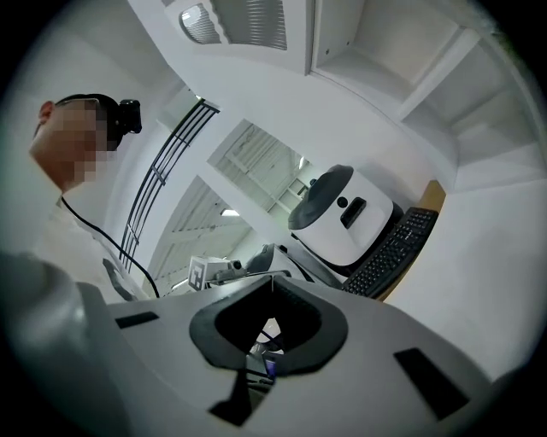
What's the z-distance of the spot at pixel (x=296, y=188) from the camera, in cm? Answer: 491.4
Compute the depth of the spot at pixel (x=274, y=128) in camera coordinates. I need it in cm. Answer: 118.5
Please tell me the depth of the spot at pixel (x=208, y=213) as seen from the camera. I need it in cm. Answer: 283.5
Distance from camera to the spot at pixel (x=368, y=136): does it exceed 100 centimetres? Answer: No.
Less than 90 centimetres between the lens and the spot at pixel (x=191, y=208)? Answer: No.
